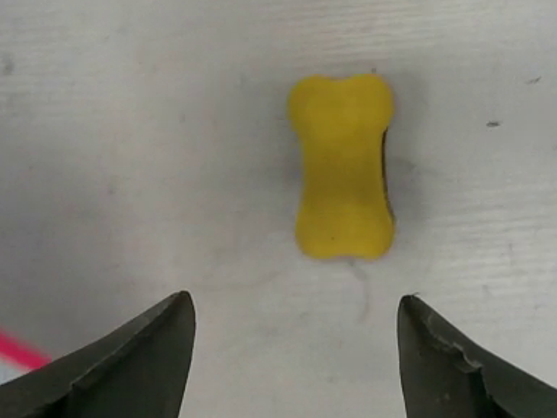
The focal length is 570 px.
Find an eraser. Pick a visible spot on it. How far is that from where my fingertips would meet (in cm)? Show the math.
Where the fingertips would meet: at (294, 307), depth ~ 14.9 cm
Eraser: at (343, 168), depth ~ 21.9 cm
Forward = object depth - fingertip depth = 21.9 - 14.9 = 7.0 cm
Right of the fingertips ~ 1.6 cm
Down from the fingertips ~ -4.6 cm
Total distance = sqrt(forward**2 + right**2 + down**2) = sqrt(7.0**2 + 1.6**2 + (-4.6)**2) = 8.5 cm
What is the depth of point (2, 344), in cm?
28.6
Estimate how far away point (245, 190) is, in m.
0.246
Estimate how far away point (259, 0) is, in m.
0.222
